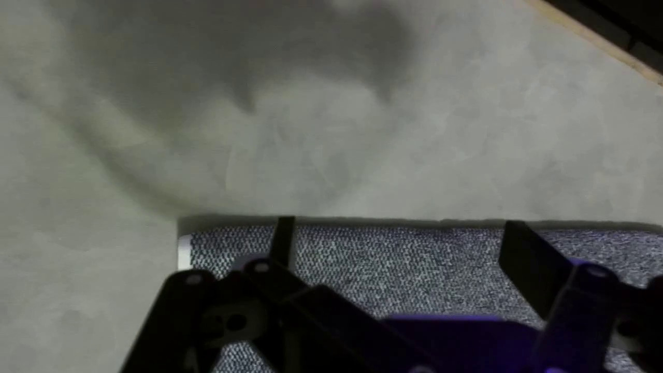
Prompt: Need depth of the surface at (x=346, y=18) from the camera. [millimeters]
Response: roughly 264 mm

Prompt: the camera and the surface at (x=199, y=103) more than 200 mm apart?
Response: yep

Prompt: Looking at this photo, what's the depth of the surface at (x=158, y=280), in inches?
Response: roughly 10.5 in

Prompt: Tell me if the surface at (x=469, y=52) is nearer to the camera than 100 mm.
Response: nope

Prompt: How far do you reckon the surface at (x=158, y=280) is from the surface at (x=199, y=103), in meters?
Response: roughly 0.127 m

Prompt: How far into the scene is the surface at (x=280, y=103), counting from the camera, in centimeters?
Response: roughly 26.4 cm

